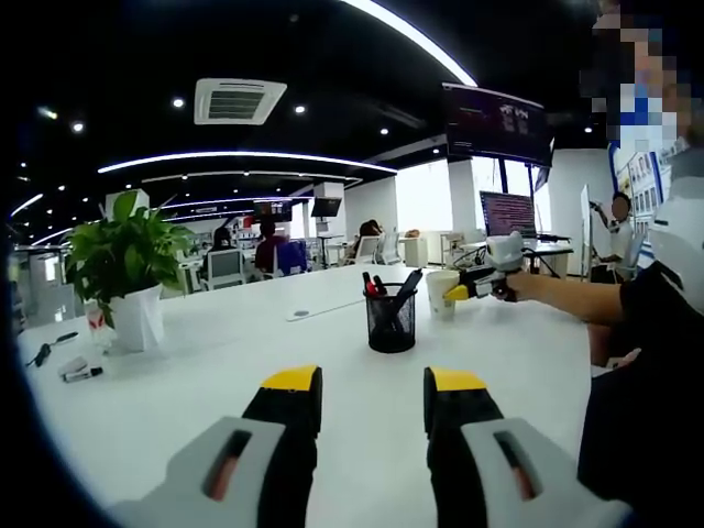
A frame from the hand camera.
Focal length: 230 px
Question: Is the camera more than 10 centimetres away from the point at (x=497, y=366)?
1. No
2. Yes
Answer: 2. Yes

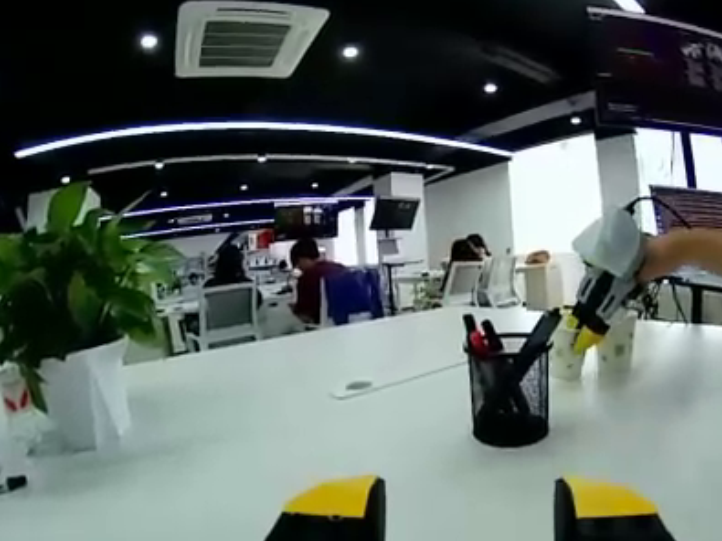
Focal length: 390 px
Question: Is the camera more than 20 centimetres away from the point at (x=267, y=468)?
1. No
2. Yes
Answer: 2. Yes

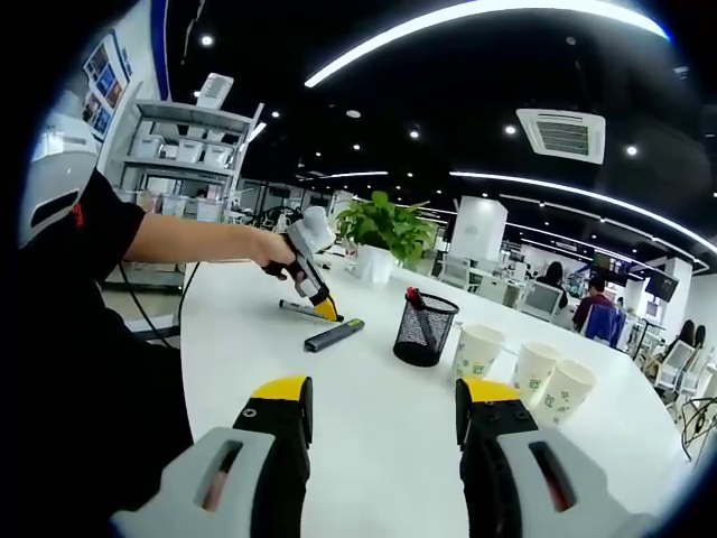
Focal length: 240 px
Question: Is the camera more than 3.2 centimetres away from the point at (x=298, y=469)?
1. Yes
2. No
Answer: 1. Yes

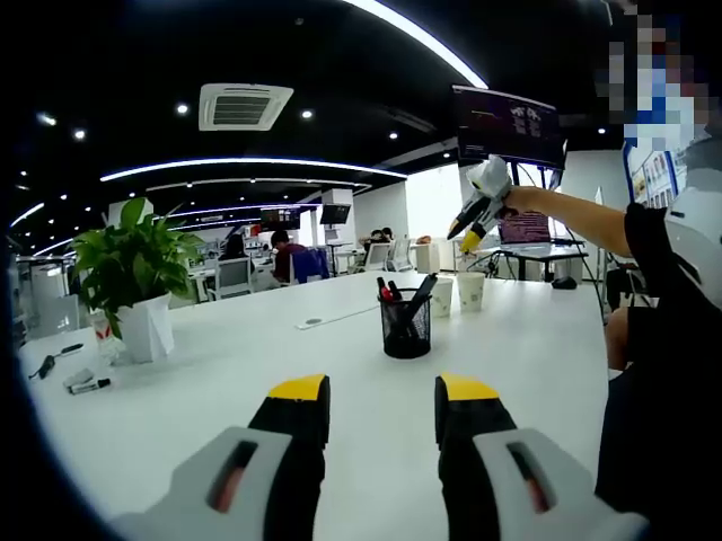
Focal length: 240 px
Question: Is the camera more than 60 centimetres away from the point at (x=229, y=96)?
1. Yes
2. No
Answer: 1. Yes

